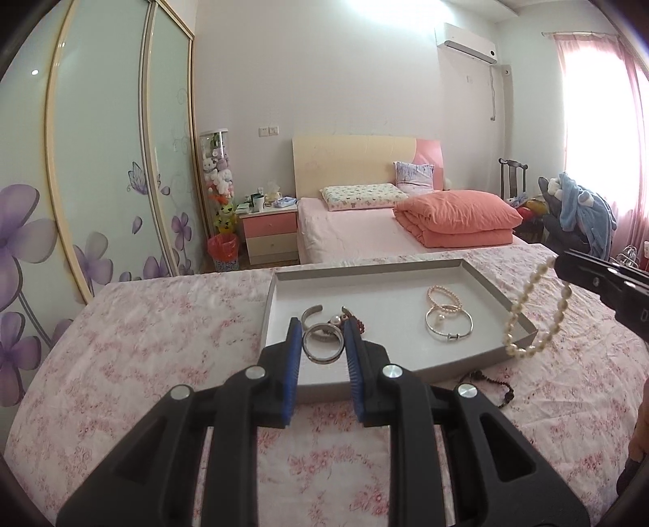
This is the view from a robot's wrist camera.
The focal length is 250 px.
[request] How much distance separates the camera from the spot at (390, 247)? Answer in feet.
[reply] ~4.1 ft.
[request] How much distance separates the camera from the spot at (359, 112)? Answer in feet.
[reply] ~6.4 ft.
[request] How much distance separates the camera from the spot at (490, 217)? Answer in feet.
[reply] ~3.7 ft.
